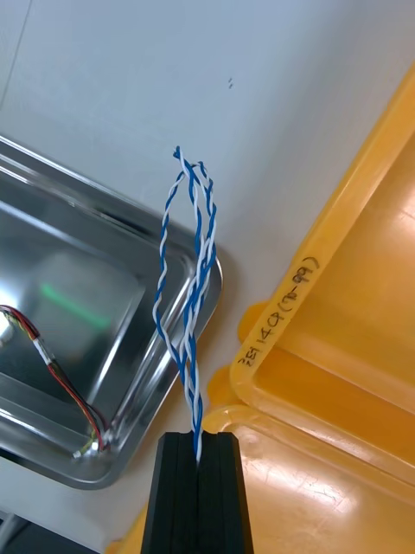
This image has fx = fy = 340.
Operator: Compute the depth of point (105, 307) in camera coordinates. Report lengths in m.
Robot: 0.281
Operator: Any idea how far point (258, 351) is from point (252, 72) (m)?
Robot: 0.180
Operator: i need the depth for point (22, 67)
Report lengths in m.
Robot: 0.233
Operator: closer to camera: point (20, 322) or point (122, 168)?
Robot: point (122, 168)
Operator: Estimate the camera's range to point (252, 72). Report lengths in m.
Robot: 0.222
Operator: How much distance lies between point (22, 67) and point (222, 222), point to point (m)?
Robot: 0.175
